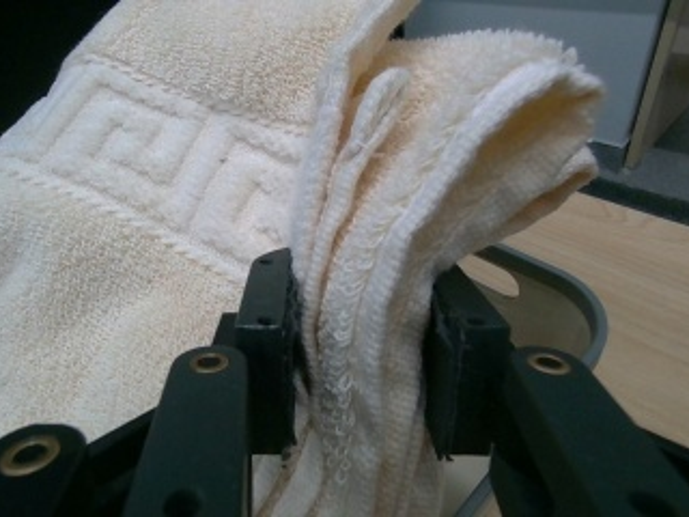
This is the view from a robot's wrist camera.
Q1. the depth at the spot at pixel x=364, y=309? A rough figure will do. Answer in a sentence.
A1. In this image, the depth of the spot at pixel x=364, y=309 is roughly 3 in.

Q2. For this image, determine the depth of the spot at pixel x=425, y=197. A rough figure will do. Answer in a sentence.
A2. From the lens, the spot at pixel x=425, y=197 is about 3 in away.

Q3. Has the spot at pixel x=324, y=369 got more than 8 in of space between it and the camera?
A3. nope

Q4. Range to the spot at pixel x=115, y=222? A rough figure will do. Answer in a sentence.
A4. The camera's distance to the spot at pixel x=115, y=222 comes out to 4 in.

